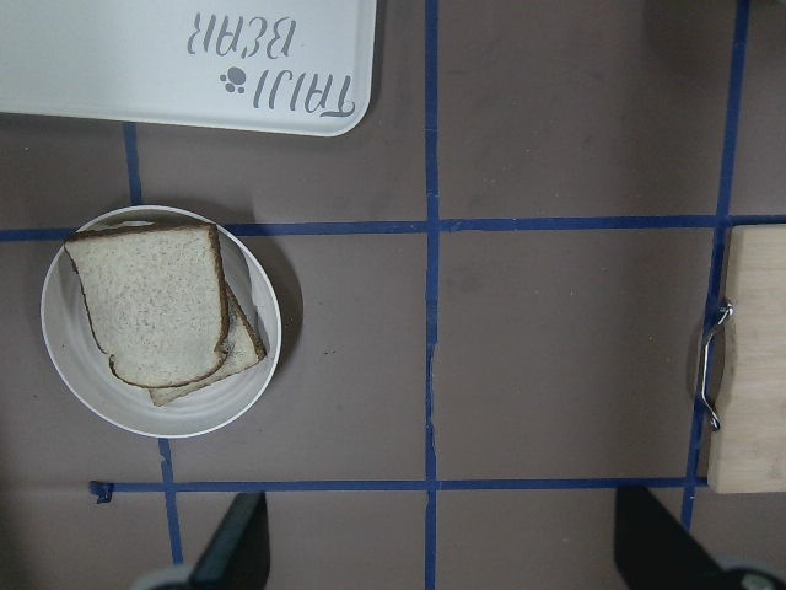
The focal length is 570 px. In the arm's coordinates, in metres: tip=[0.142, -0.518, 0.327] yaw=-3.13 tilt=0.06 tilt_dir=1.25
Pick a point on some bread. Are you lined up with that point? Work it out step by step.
Bread: at (151, 279)
Spot straight below the gripper: (417, 298)
Error right in the picture ~ -0.208 m
Error up in the picture ~ 0.026 m
Picture right, in the arm's axes = (cos(yaw), sin(yaw)) = (cos(-3.13), sin(-3.13)) = (-1.000, -0.012)
Picture up, in the arm's axes = (-sin(yaw), cos(yaw)) = (0.012, -1.000)
Move = error right * picture right + error up * picture up = -0.208 * (-1.000, -0.012) + 0.026 * (0.012, -1.000) = (0.208, -0.024) m
New position = tip + move = (0.142, -0.518) + (0.208, -0.024) = (0.350, -0.542) m
Distance to move = sqrt(0.208**2 + (-0.024)**2) = 0.209 m
Lined up (within 0.02 m)? 0.209 >= 0.02, so no
